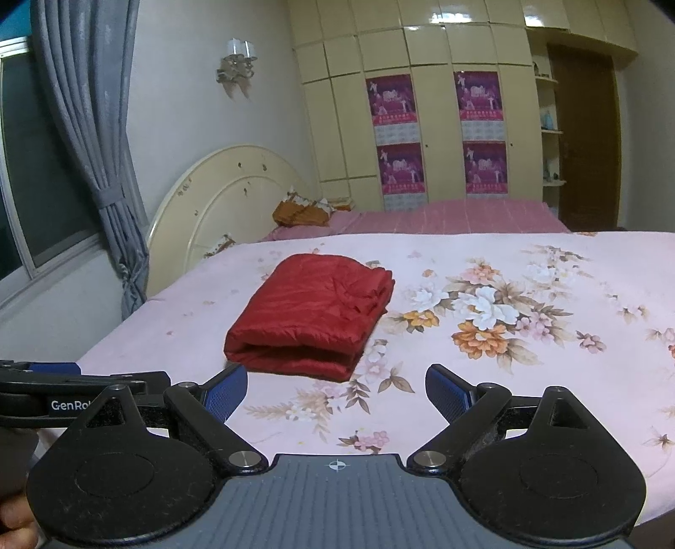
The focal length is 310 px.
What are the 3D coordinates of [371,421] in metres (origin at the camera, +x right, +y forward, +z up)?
(0.043, 0.361, -0.159)

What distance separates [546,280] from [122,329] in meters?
1.01

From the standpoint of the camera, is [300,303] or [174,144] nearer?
[300,303]

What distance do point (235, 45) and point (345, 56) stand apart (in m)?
1.23

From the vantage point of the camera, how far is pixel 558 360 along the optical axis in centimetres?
37.7

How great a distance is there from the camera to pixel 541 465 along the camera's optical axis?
4.7 centimetres

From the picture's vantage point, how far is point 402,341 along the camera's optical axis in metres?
0.50

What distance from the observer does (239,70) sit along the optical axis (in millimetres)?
1528

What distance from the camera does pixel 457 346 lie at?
455 millimetres

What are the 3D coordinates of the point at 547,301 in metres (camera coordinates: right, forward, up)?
(0.405, 0.509, -0.020)

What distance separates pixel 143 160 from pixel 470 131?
2380 mm

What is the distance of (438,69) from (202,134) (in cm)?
193.1

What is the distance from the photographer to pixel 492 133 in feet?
7.11

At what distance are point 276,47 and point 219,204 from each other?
1.61 meters

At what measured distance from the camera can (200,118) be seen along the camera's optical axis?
4.618 feet

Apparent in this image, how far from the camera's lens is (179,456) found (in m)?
0.05

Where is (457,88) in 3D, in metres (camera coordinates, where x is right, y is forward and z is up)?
(1.001, 2.065, 1.668)

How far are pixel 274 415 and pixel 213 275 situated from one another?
1.985ft

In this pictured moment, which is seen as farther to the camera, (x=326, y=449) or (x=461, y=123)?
(x=461, y=123)

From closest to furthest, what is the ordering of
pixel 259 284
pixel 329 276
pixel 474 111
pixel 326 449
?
pixel 326 449 < pixel 329 276 < pixel 259 284 < pixel 474 111

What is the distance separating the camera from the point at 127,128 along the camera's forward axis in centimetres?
100.0

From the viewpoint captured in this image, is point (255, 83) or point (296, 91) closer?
point (255, 83)

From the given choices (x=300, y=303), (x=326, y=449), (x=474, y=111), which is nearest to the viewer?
(x=326, y=449)
